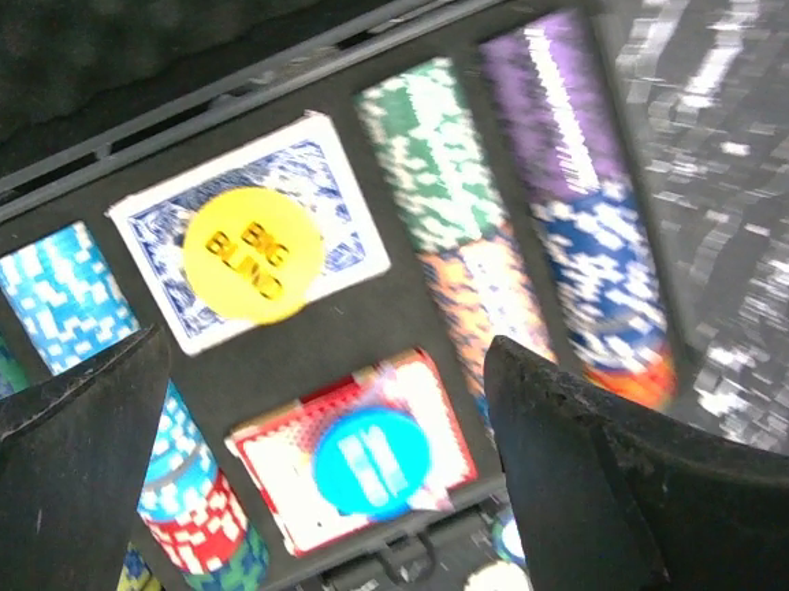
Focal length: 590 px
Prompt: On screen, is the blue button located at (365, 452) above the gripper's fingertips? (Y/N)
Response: N.

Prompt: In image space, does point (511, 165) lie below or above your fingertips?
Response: In the photo, point (511, 165) is above the fingertips.

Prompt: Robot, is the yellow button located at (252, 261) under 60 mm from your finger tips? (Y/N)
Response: N

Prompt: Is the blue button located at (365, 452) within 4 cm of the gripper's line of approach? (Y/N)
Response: N

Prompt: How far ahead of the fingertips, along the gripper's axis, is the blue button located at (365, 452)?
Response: Estimated 1.3 cm.

